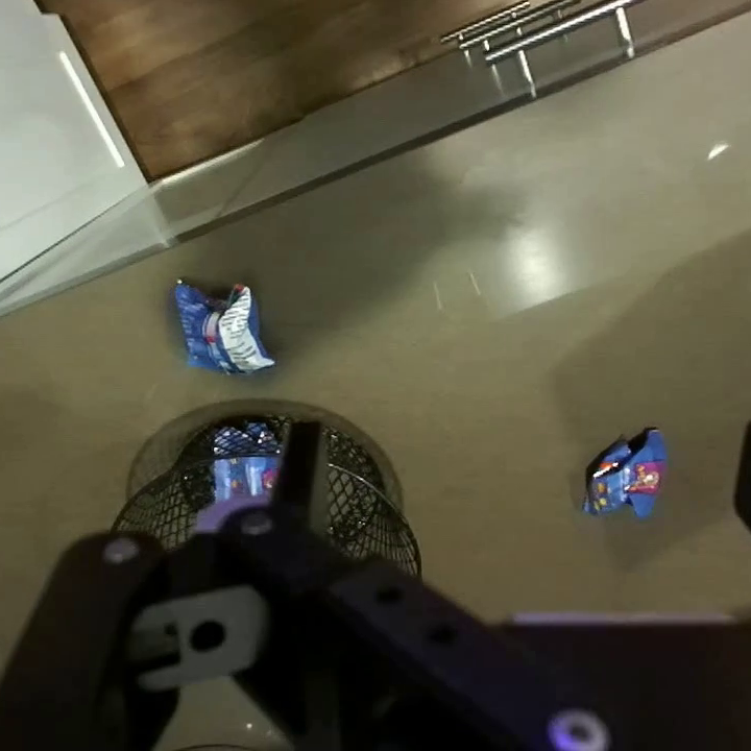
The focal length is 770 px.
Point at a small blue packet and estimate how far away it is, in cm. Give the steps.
Pixel: (219, 321)
Edge pixels: (184, 333), (258, 318)
Span in pixels = sqrt((258 - 184)^2 + (333 - 318)^2) = 76 px
True span ≈ 4.7 cm
Depth = focal length * true span / span in pixels = 770 * 4.7 / 76 = 47.6 cm
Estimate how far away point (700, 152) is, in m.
0.47
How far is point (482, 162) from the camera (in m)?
0.47
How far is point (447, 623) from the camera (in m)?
0.09
